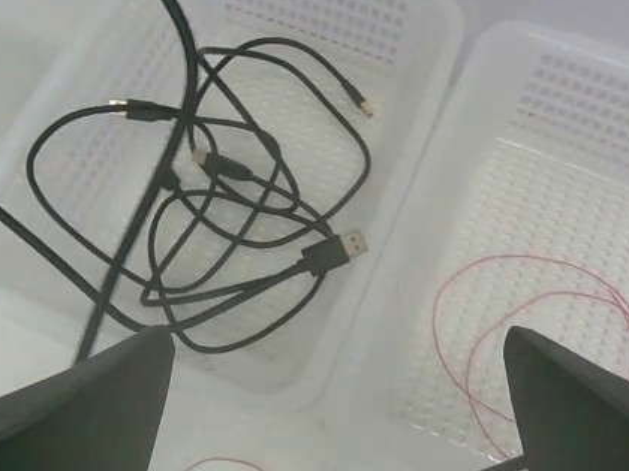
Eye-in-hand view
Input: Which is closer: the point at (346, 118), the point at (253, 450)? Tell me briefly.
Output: The point at (253, 450), it seems.
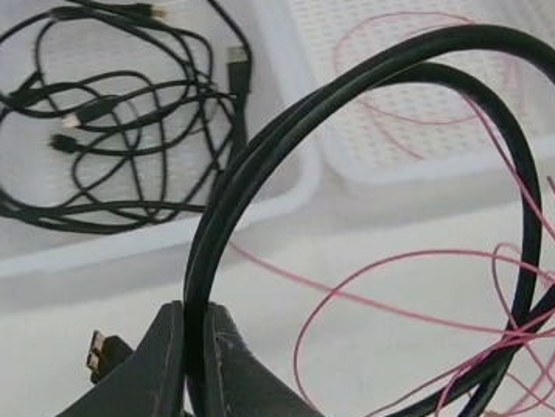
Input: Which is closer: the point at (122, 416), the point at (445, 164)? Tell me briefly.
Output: The point at (122, 416), it seems.
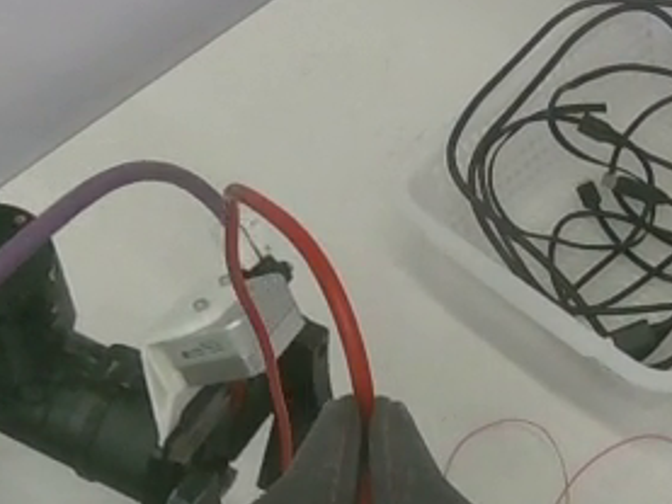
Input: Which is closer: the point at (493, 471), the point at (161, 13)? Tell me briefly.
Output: The point at (493, 471), it seems.
